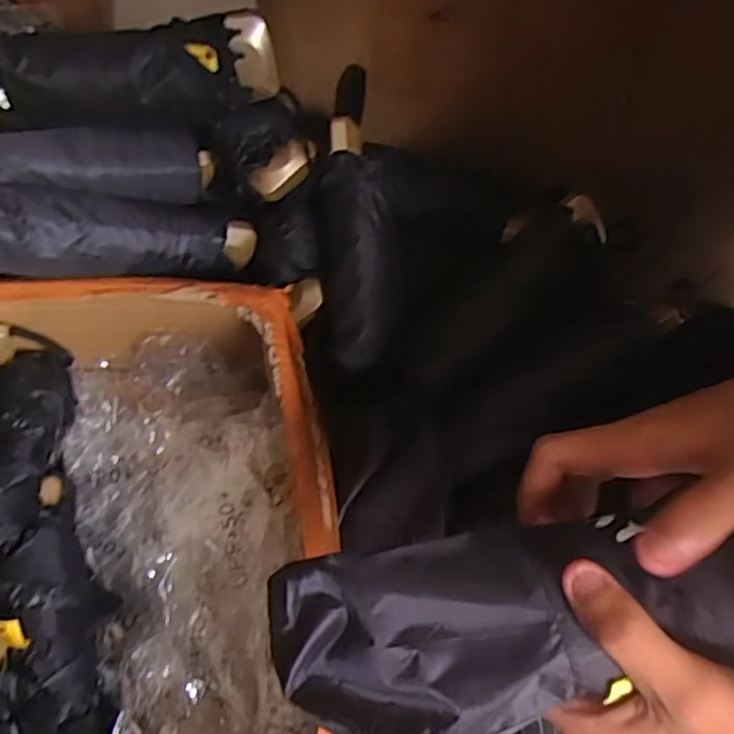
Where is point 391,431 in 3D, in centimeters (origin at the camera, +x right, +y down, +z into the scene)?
(1.7, 4.4, 44.6)

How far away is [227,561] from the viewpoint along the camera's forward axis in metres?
0.500

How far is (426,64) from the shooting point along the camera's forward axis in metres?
0.440

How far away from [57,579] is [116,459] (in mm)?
135

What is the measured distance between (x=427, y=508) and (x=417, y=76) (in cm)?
28.7

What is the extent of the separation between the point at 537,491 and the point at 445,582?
69 mm

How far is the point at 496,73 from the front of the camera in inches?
16.55

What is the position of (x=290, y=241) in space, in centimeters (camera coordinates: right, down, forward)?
(-5.5, -8.9, 47.1)

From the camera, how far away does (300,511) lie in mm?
371

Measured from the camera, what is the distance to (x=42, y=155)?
1.337ft

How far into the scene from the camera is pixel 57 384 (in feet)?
1.631

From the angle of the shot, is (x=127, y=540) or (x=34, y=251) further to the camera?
(x=127, y=540)

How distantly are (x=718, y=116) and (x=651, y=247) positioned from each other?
121 mm

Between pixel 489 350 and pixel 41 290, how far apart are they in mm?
292

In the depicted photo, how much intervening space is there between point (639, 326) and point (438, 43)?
218 mm

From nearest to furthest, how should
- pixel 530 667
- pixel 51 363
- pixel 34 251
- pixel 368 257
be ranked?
pixel 530 667, pixel 34 251, pixel 368 257, pixel 51 363

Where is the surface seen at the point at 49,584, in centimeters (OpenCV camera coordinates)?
(-21.7, 14.9, 44.2)

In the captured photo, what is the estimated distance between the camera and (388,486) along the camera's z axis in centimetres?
44.5

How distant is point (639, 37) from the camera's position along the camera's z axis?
0.364 meters

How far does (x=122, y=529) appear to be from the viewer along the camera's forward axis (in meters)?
0.532

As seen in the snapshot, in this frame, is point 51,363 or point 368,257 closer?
point 368,257

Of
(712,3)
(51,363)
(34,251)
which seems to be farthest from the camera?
(51,363)

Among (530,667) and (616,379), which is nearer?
(530,667)
